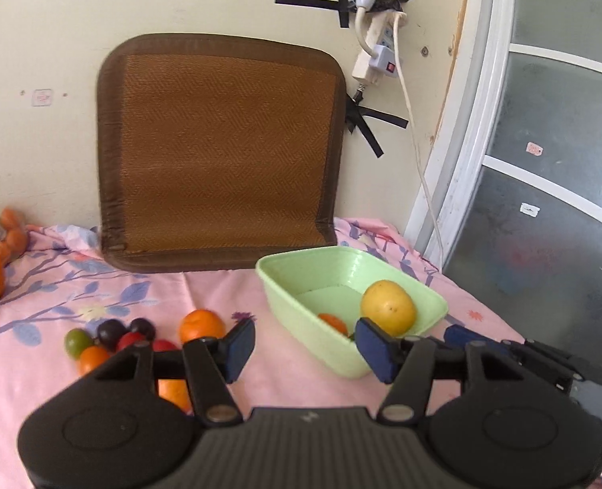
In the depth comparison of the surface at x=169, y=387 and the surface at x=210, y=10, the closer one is the surface at x=169, y=387.
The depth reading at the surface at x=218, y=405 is 2.4 inches.
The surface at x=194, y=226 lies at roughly 17.0 inches from the camera.
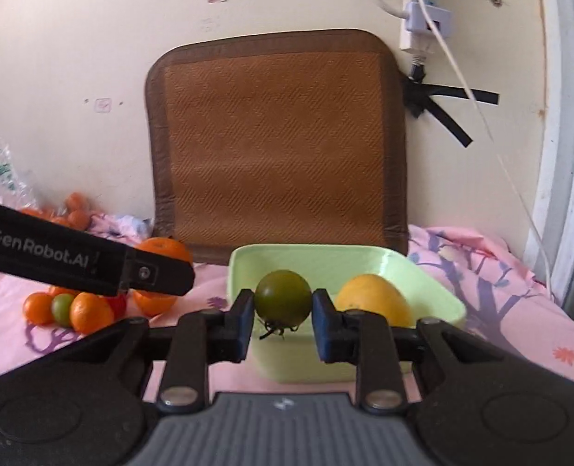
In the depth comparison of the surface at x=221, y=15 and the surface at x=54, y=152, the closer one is the surface at x=221, y=15.
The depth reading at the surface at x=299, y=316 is 5.6 inches.
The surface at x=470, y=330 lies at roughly 11.5 inches from the camera.
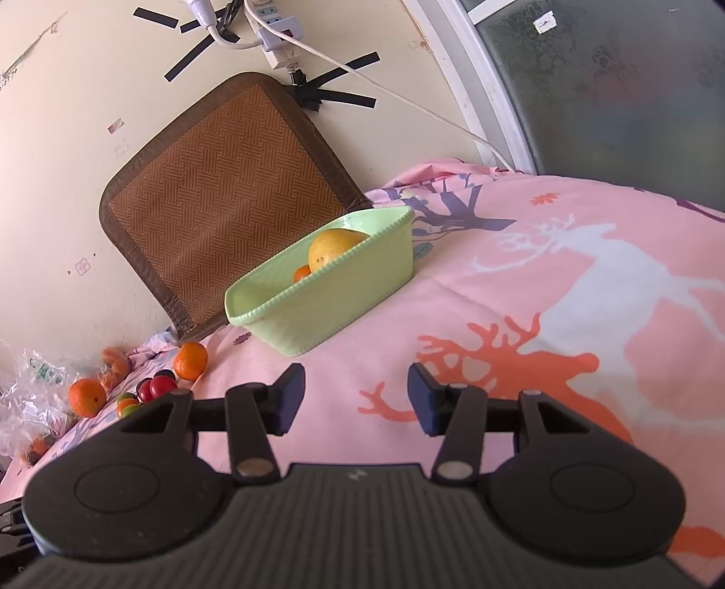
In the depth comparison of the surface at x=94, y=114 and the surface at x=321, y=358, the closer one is the surface at x=321, y=358.
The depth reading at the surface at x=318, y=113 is 19.6 inches.
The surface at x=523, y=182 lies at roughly 13.9 inches from the camera.
